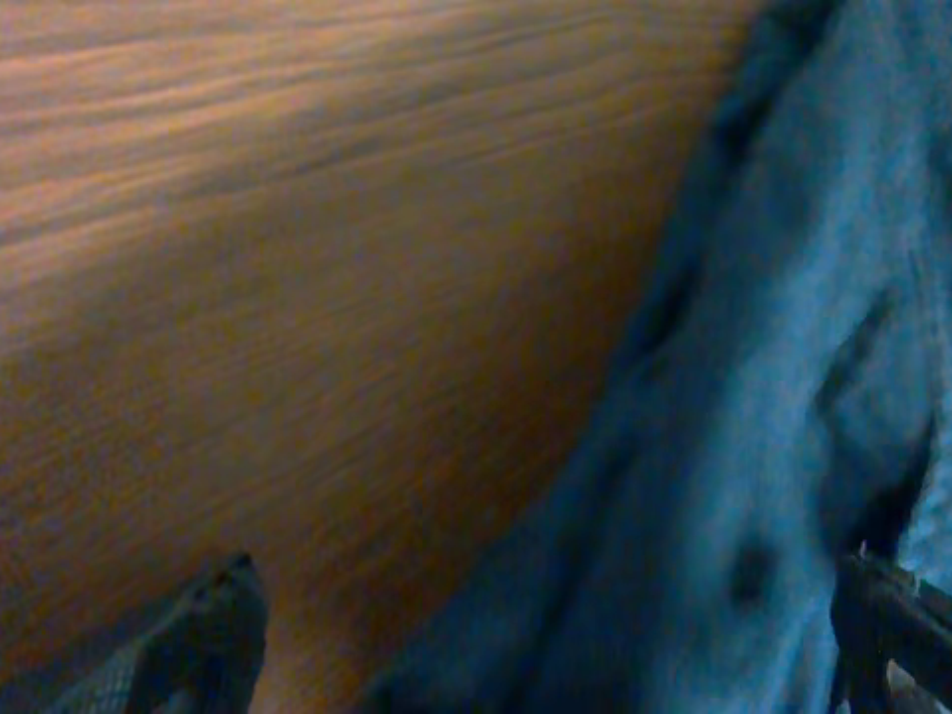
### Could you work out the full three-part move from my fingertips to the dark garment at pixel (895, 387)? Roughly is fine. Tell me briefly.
I'd say 7 cm to the right, 1 cm up and 4 cm forward.

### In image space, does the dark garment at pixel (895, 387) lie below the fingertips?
No.

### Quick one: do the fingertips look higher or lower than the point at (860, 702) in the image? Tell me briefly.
The fingertips are higher in the image.

